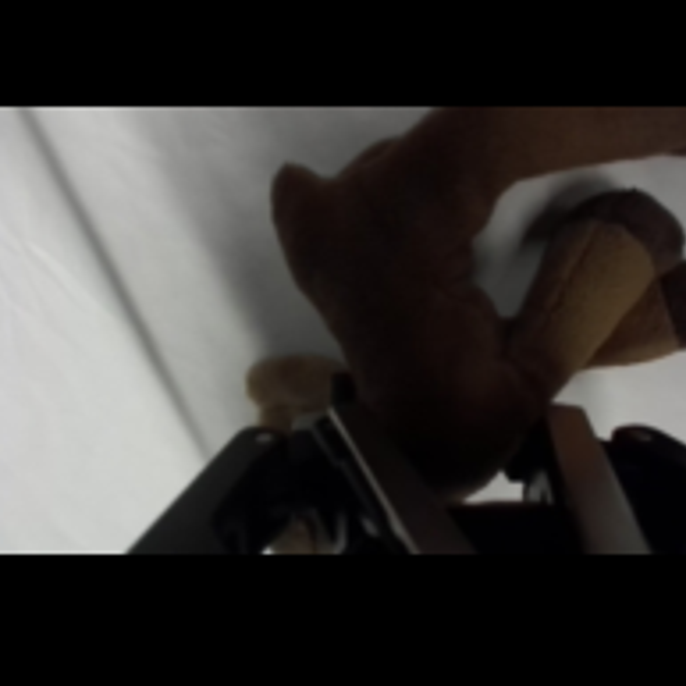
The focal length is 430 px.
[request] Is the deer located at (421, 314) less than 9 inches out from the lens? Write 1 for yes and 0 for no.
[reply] 1
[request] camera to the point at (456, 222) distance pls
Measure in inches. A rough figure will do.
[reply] I'd say 4 inches.
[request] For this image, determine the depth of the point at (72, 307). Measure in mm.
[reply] I'd say 167 millimetres.
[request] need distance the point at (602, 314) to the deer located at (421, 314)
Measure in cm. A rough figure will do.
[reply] Around 5 centimetres.
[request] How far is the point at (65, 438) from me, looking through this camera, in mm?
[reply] It's about 183 millimetres away.
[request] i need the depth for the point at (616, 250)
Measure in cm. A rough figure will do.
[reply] Its depth is about 12 centimetres.
